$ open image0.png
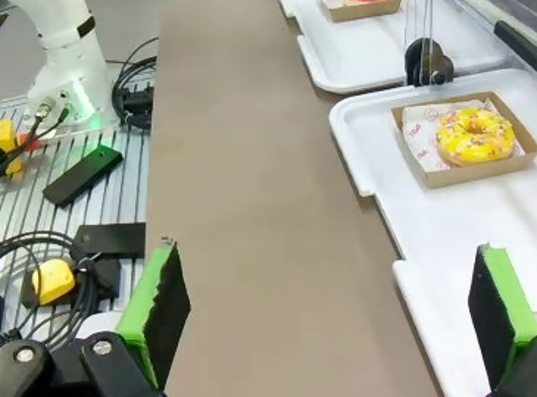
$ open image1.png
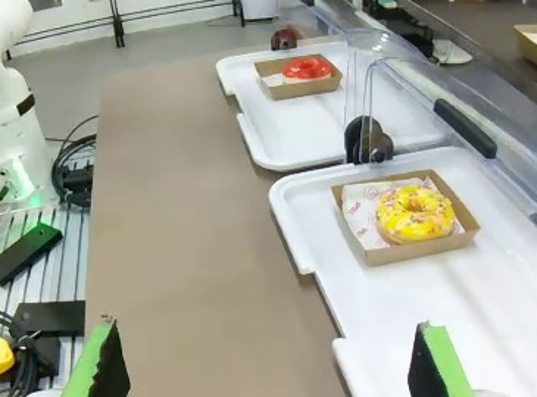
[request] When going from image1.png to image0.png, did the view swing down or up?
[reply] Down.
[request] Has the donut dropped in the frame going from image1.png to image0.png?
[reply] No.
